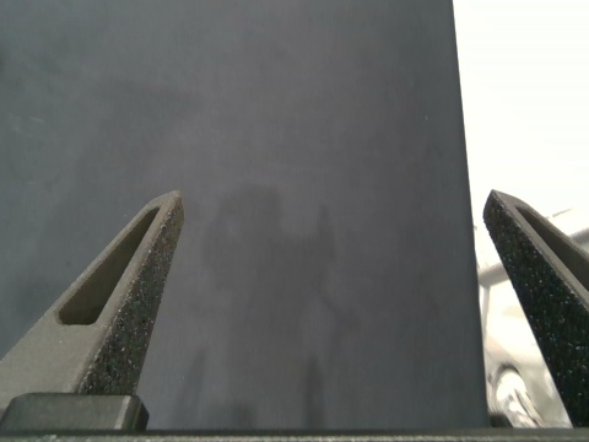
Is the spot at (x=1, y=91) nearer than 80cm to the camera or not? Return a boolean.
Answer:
true
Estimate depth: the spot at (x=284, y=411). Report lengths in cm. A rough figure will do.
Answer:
35
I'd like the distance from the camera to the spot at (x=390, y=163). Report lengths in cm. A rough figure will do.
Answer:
46
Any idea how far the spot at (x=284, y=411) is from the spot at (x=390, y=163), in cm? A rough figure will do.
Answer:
29
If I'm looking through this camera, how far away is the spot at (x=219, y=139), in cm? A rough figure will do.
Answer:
43
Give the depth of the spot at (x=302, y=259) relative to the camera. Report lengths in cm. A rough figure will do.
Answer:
40
